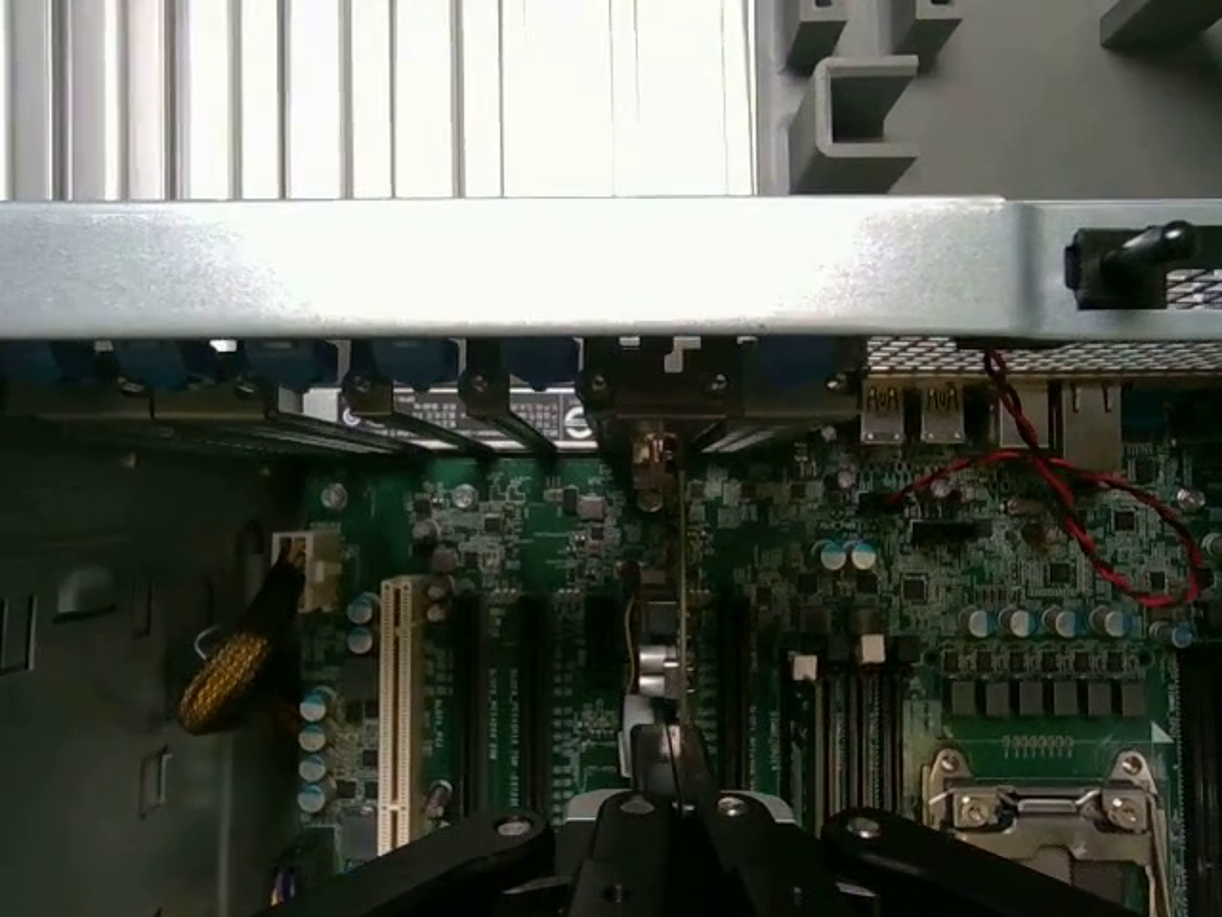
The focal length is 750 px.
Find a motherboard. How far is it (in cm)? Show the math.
Location: (927, 660)
Opposite edges: (301, 633), (1178, 683)
Size in the image = √((1178 − 301)² + (683 − 633)²) = 878 px
True size ≈ 27.5 cm
Depth = focal length × true size ÷ size in the image = 750 × 27.5 ÷ 878 = 23.5 cm
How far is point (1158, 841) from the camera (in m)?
0.226
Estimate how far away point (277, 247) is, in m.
0.089
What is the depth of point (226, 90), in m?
0.265
